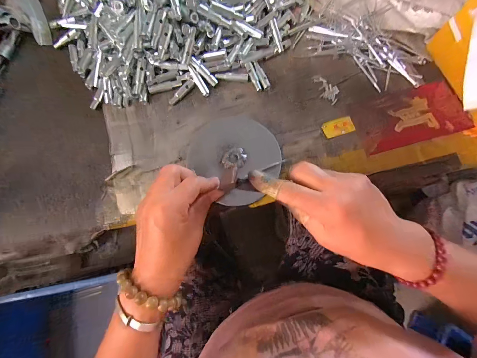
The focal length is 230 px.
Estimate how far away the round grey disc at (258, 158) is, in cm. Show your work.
Opposite edges: (185, 159), (282, 159)
Physical span: about 13.3 cm
Span in pixels = 282 - 185 = 97 px
Depth = focal length * physical span / span in pixels = 230 * 13.3 / 97 = 31.5 cm
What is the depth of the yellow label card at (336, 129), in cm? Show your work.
Opposite edges: (322, 132), (353, 122)
Physical span: about 4.7 cm
Span in pixels = sqrt((353 - 322)^2 + (132 - 122)^2) = 33 px
Depth = focal length * physical span / span in pixels = 230 * 4.7 / 33 = 32.8 cm
